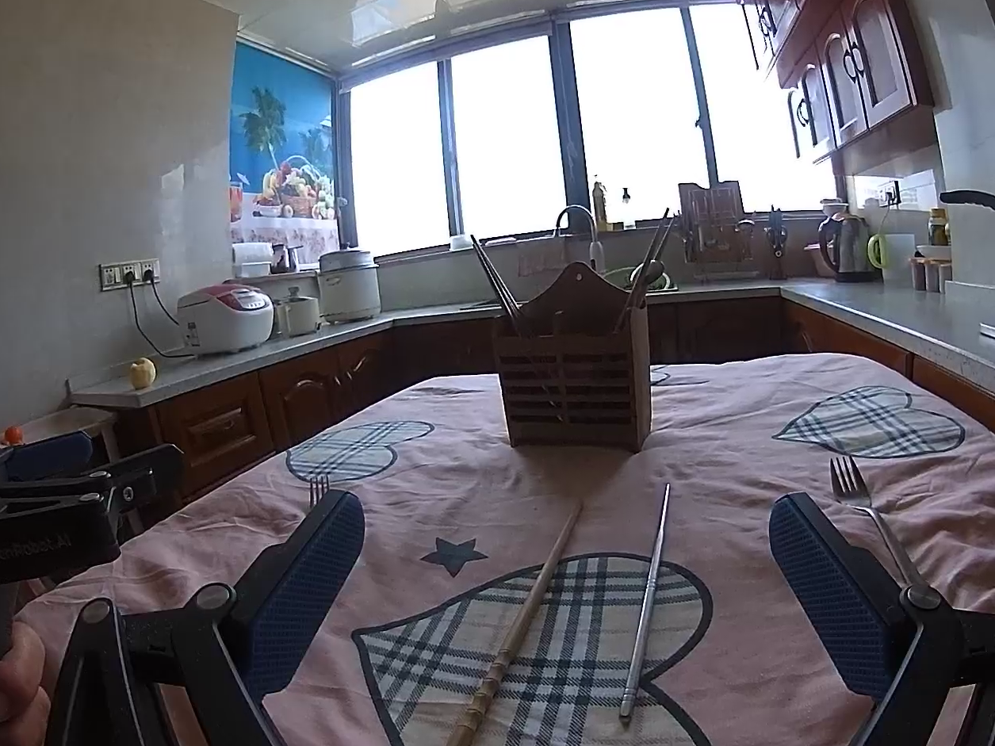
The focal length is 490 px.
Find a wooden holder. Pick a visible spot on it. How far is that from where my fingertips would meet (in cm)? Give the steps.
Where the fingertips would meet: at (566, 484), depth: about 12.9 cm
Wooden holder: at (577, 377), depth: about 47.5 cm
Ahead = object depth - fingertip depth = 47.5 - 12.9 = 34.6 cm
Right of the fingertips: about 1.3 cm
Down from the fingertips: about -1.0 cm
Straight-line distance = sqrt(ahead^2 + right^2 + down^2) = sqrt(34.6^2 + 1.3^2 + (-1.0)^2) = 34.6 cm
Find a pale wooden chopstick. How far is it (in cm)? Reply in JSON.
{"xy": [472, 717], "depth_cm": 16.2}
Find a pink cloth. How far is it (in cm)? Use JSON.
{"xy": [956, 518], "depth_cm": 22.8}
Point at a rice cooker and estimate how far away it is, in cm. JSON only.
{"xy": [225, 317], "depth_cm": 120.0}
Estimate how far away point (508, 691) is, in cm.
18.5
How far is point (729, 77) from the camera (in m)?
2.059
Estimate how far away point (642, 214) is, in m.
2.241
